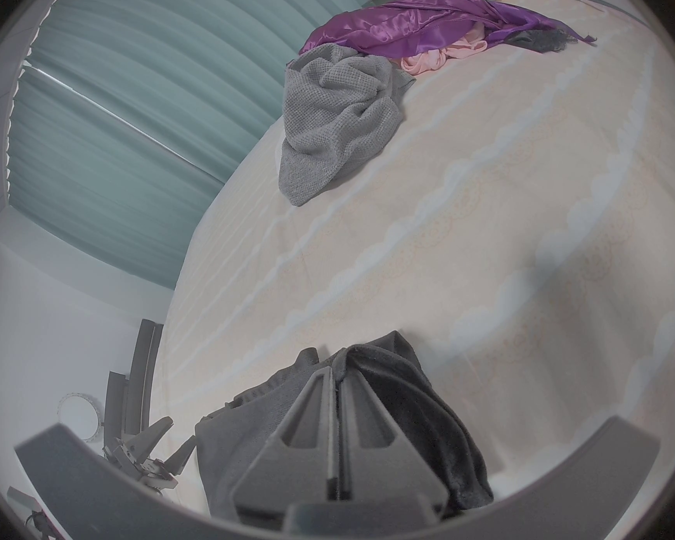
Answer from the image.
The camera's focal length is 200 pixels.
1. So how much further back is the point at (210,383) than the point at (401,197), then? Tell me briefly.
Around 3.6 inches deeper.
2. Range to the point at (429,293)? Tell me briefly.
Somewhere near 4.2 inches.
3. which one closer to camera, the point at (182,283) or the point at (168,160)? Tell me briefly.
I'd say the point at (182,283).
4. What distance separates the point at (195,232) from the camera? Tell me briefly.
About 44.7 inches.
5. What is the distance between the point at (210,383) and the point at (429,293), measured point to point? Tell me briefly.
The distance is about 12.0 inches.
6. If you measured straight from the point at (458,201) to the point at (182,283) with a ruler, what would you get? Tell me briefly.
They're about 37.6 inches apart.
7. How far away from the viewer does the point at (458,201) sit? Tell me briefly.
About 4.4 inches from the camera.
